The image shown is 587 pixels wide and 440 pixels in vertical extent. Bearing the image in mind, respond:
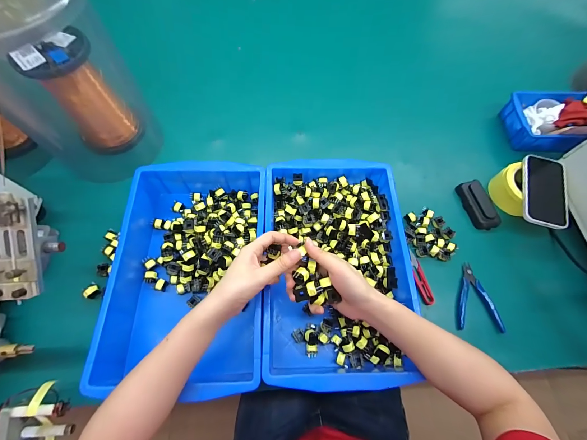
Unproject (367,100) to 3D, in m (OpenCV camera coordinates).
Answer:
(0.191, -0.310, 0.698)

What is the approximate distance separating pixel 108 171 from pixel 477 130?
2.850 ft

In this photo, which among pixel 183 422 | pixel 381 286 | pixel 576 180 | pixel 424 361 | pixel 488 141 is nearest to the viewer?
pixel 424 361

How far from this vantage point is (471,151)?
0.61m

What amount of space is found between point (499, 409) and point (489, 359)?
52 millimetres

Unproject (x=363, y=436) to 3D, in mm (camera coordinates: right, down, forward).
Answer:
(132, 407, 508)

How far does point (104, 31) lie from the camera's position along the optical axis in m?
0.54

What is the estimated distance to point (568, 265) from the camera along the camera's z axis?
512 mm

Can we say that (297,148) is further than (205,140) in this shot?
Yes

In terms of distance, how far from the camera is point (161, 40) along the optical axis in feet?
2.08

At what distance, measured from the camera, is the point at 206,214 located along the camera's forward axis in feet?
1.64

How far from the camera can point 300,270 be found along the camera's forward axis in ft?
1.18

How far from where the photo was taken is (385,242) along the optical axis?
0.47m

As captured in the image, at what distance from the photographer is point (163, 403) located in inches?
11.92

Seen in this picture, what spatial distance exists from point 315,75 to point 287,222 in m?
0.46

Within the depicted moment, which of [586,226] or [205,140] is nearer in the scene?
[586,226]

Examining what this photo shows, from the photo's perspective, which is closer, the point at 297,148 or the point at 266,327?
the point at 266,327

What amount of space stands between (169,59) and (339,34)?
16.98 inches

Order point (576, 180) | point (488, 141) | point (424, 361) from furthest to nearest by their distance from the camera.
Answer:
1. point (488, 141)
2. point (576, 180)
3. point (424, 361)

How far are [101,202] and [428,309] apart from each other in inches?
28.73

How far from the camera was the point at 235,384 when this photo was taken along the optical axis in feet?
1.16

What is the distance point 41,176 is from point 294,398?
2.221ft

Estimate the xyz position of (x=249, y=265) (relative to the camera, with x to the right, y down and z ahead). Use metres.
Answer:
(-0.054, 0.057, 0.334)
